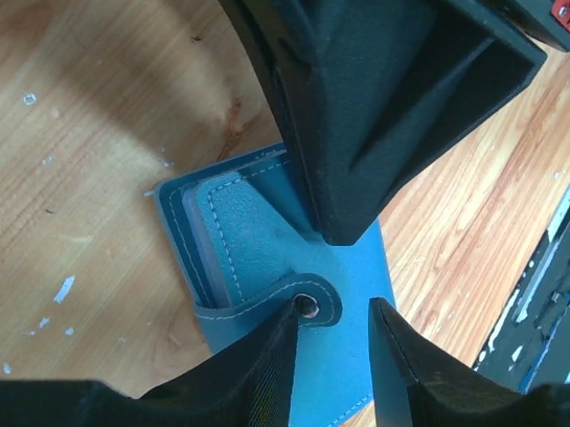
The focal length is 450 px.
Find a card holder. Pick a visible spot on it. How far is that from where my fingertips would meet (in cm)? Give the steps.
Where the fingertips would meet: pixel (329, 300), depth ≈ 14.9 cm
Card holder: pixel (256, 260), depth ≈ 14.1 cm
Ahead = object depth - fingertip depth = 14.1 - 14.9 = -0.8 cm
Right of the fingertips ≈ -2.2 cm
Down from the fingertips ≈ -1.4 cm
Distance = √(ahead² + right² + down²) = √((-0.8)² + (-2.2)² + (-1.4)²) = 2.7 cm
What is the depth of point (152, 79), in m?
0.139
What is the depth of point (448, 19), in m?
0.101
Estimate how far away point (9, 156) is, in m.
0.120
